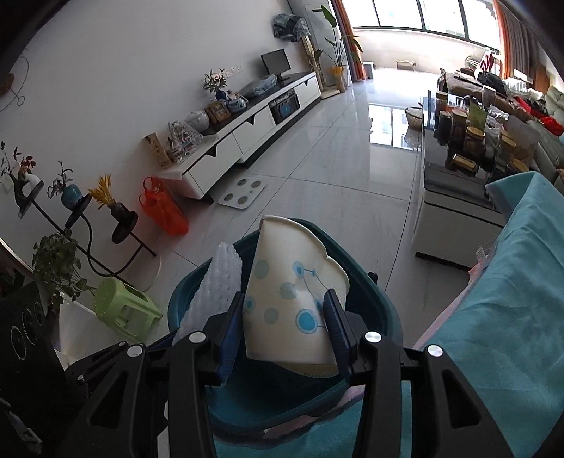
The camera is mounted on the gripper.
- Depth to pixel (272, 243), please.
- 11.0 centimeters
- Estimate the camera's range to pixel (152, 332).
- 102.7 centimeters
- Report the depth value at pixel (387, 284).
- 82.6 centimeters
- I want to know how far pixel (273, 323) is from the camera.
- 9.0 centimeters
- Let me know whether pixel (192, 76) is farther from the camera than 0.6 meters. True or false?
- true
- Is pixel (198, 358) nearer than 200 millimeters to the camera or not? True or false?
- true
